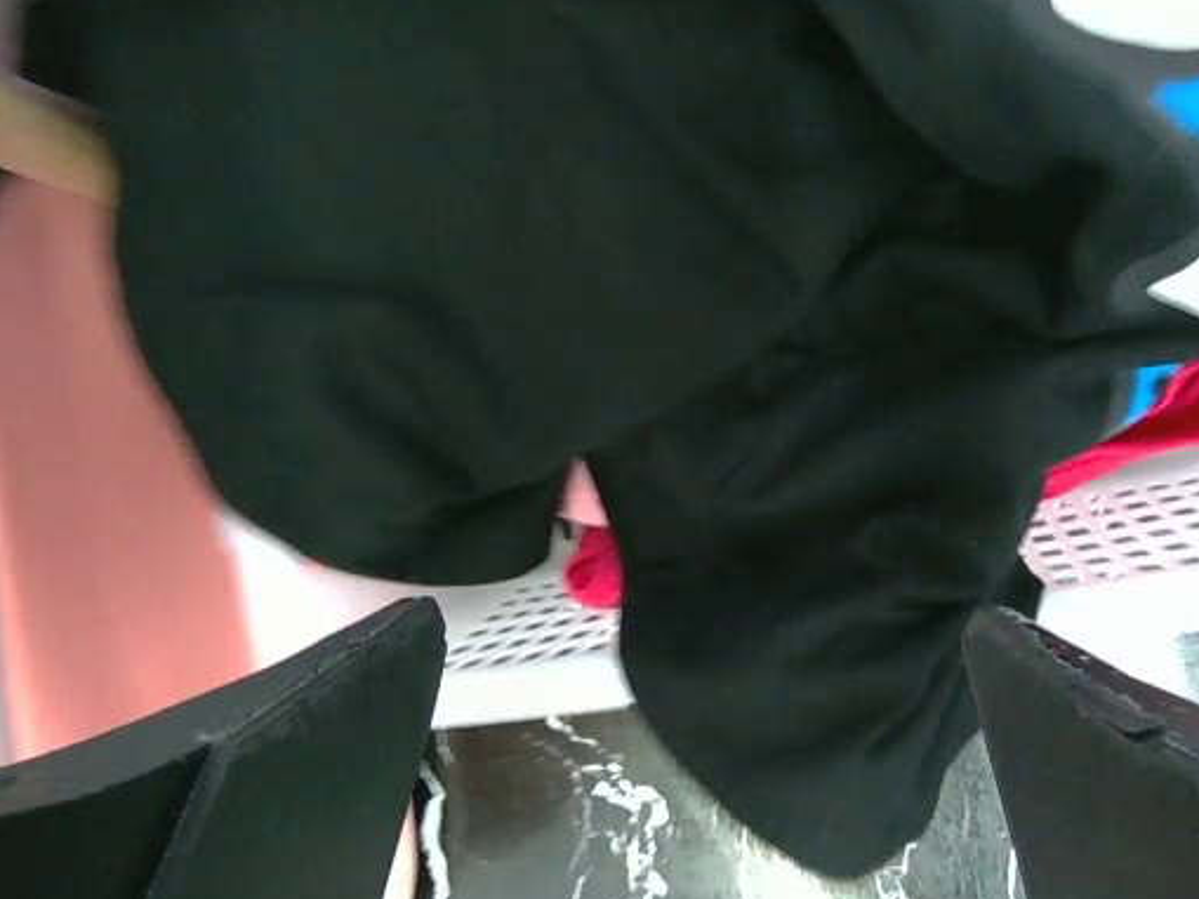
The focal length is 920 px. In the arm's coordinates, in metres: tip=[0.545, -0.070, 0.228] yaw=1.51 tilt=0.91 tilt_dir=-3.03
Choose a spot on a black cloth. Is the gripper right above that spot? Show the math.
Black cloth: at (773, 227)
Going straight down, the gripper lands at: (780, 592)
Offset right in the image ≈ -0.001 m
Offset up in the image ≈ 0.089 m
Image right, in the arm's axes = (cos(yaw), sin(yaw)) = (cos(1.51), sin(1.51)) = (0.061, 0.998)
Image up, in the arm's axes = (-sin(yaw), cos(yaw)) = (-0.998, 0.061)
Move = offset right × image right + offset up × image up = -0.001 × (0.061, 0.998) + 0.089 × (-0.998, 0.061) = (-0.089, 0.004) m
Goal = tip + move = (0.545, -0.070) + (-0.089, 0.004) = (0.456, -0.066) m
Length of the move = √((-0.089)² + 0.004²) = 0.089 m
Lined up (within 0.02 m)? 0.089 ≥ 0.02, so no
